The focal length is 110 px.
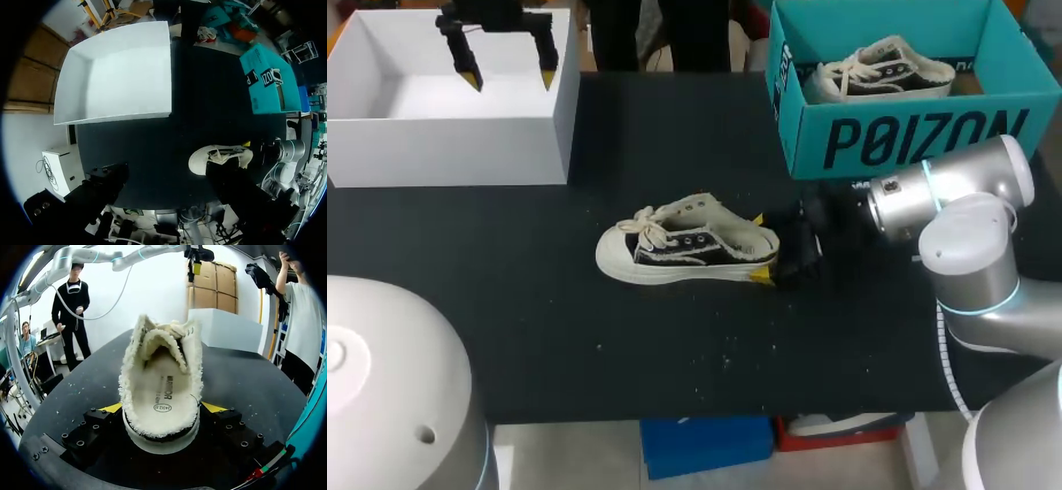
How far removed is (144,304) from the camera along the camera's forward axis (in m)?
1.343

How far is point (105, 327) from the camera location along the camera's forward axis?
1.473 metres

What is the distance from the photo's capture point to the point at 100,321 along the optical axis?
142.0 cm

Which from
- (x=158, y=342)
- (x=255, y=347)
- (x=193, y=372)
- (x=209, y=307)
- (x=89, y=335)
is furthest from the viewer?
(x=89, y=335)

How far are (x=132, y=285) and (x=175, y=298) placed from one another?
65.3cm

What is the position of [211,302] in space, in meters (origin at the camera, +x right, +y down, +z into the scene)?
(0.653, -0.868, 1.175)

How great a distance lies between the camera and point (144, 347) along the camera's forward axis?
0.133m

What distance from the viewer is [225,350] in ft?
1.118

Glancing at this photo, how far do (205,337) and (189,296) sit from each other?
1.149 m

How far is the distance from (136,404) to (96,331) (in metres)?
1.877

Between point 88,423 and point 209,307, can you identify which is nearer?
point 88,423

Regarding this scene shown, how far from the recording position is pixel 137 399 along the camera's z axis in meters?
0.105

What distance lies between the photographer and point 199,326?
0.387ft

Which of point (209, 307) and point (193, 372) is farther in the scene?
point (209, 307)

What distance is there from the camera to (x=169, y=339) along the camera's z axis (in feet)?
0.428

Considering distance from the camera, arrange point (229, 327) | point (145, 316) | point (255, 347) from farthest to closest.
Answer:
1. point (255, 347)
2. point (229, 327)
3. point (145, 316)

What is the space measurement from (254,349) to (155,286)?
4.731 feet

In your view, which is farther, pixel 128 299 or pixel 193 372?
pixel 128 299

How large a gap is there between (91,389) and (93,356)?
0.533 ft

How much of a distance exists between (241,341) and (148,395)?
431mm

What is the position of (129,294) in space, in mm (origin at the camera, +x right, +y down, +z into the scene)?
(-478, -1025, 1261)

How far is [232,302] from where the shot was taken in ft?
3.773

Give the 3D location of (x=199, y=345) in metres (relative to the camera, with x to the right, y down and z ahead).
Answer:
(0.040, -0.022, 0.111)
